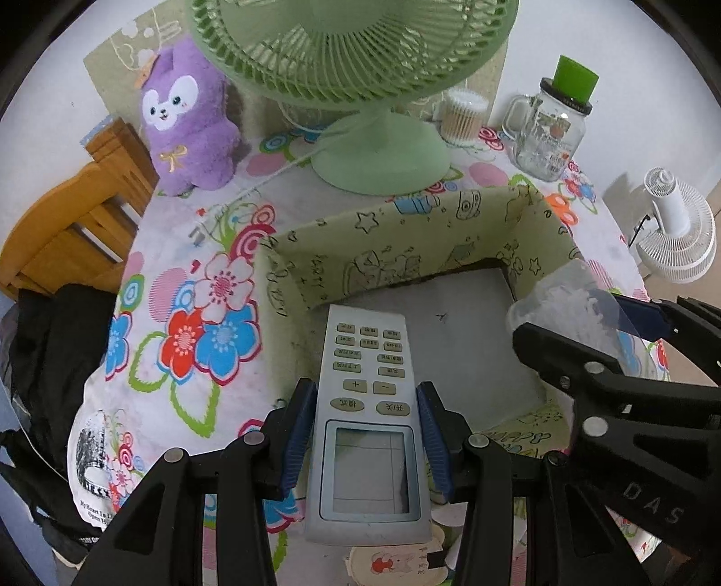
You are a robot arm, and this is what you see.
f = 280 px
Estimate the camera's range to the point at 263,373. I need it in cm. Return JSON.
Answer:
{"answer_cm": 21.5}
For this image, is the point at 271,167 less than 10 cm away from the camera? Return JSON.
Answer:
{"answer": false}
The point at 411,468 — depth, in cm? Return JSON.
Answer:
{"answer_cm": 9.3}
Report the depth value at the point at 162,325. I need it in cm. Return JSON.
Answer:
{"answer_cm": 23.4}
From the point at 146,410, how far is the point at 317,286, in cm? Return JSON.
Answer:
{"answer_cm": 21.6}
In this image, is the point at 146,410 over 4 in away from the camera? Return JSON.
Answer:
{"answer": true}
